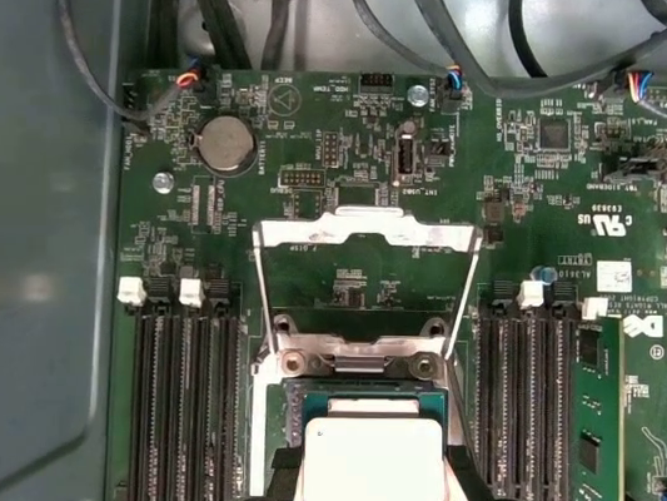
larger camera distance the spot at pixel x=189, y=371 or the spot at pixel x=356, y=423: spot at pixel x=189, y=371
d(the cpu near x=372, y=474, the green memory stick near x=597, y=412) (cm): 7.6
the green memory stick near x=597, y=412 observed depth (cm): 15.6
